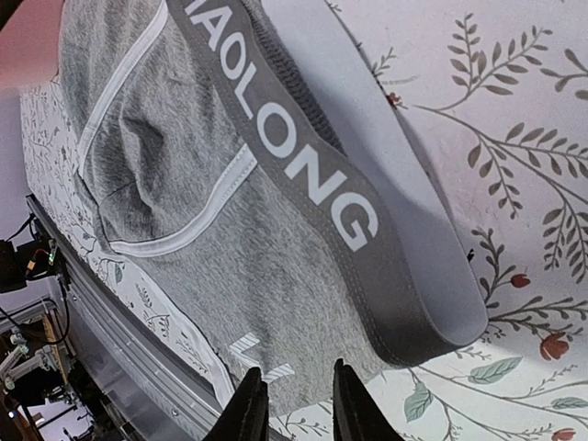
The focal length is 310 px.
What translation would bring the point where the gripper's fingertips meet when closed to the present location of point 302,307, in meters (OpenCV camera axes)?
(0.002, -0.013, 0.044)

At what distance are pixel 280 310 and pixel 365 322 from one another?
1.94 inches

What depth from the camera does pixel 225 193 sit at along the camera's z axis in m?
0.137

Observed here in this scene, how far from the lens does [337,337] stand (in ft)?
0.427

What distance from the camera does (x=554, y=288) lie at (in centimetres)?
7.7

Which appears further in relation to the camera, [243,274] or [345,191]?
[243,274]

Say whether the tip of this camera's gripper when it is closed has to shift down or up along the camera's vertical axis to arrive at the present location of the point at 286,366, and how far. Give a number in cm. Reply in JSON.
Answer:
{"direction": "down", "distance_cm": 2.7}

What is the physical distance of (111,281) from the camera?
283mm

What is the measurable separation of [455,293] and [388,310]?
0.025 m

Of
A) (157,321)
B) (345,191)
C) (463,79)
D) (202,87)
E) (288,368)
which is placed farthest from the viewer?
(157,321)

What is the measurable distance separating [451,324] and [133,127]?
0.182m

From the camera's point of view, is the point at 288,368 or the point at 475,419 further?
the point at 288,368

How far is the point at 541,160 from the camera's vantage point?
0.235 ft

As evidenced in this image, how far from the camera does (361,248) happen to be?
0.337 ft

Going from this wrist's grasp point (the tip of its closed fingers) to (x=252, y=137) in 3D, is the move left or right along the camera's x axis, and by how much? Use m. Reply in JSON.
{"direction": "left", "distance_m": 0.018}

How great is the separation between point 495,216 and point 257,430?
0.091 m

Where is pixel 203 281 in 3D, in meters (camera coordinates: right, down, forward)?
(-0.049, 0.034, 0.161)

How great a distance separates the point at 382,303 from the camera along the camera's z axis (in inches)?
3.95

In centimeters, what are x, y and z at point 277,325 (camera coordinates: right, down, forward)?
(-0.9, 5.2, 14.8)

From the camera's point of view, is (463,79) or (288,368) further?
(288,368)

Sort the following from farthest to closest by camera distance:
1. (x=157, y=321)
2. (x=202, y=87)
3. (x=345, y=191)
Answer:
(x=157, y=321) > (x=202, y=87) > (x=345, y=191)

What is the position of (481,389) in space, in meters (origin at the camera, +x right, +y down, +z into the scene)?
(0.076, 0.070, 0.100)

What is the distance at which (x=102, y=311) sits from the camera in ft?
1.149

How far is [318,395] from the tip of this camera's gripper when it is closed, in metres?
0.070

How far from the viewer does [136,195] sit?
177 millimetres

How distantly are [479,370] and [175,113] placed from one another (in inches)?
7.13

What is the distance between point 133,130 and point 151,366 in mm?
264
